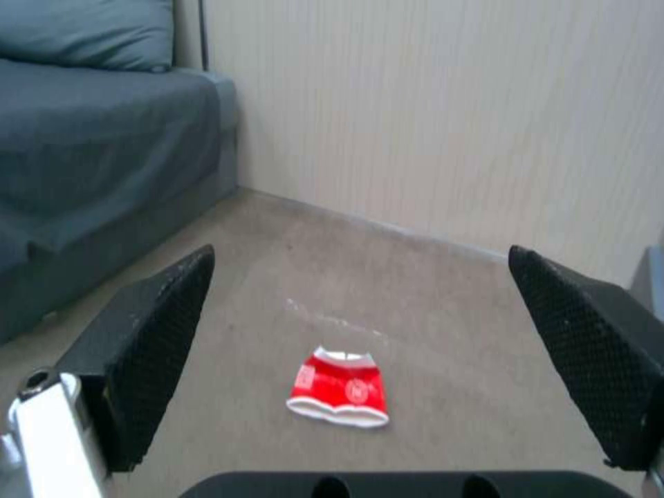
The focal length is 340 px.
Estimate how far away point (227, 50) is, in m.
1.099
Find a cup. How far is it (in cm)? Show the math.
Location: (339, 387)
Edge pixels: (295, 379), (384, 394)
Apparent size = √((384 - 295)² + (394 - 379)²) = 90 px
Actual size ≈ 15.7 cm
Depth = focal length × actual size / apparent size = 340 × 15.7 / 90 = 59.3 cm
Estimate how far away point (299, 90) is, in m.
1.064
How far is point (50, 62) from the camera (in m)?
0.916
